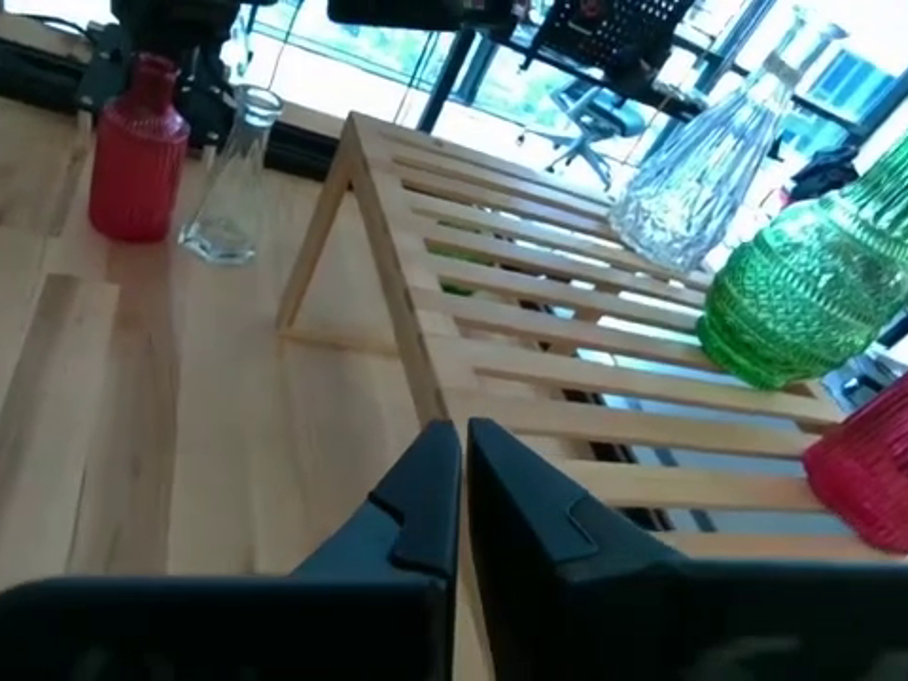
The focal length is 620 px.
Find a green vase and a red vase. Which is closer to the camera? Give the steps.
Green vase: at (814, 284), depth: about 26.4 cm
Red vase: at (140, 123), depth: about 41.1 cm
Depths: 26.4 < 41.1
Closer: green vase
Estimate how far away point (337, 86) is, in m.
3.151
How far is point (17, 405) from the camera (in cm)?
32.4
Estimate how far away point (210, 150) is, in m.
0.580
